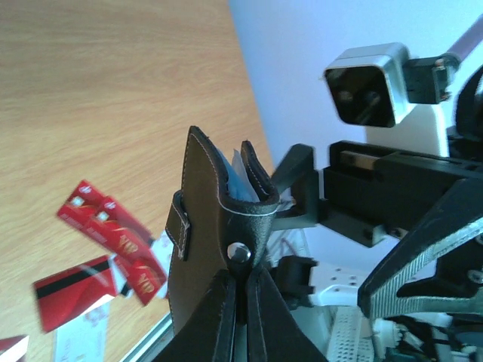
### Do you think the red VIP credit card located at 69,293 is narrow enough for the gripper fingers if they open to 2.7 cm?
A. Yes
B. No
B

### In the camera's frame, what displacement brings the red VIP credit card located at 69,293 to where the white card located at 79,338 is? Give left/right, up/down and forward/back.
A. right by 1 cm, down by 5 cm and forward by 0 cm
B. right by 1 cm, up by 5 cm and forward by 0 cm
A

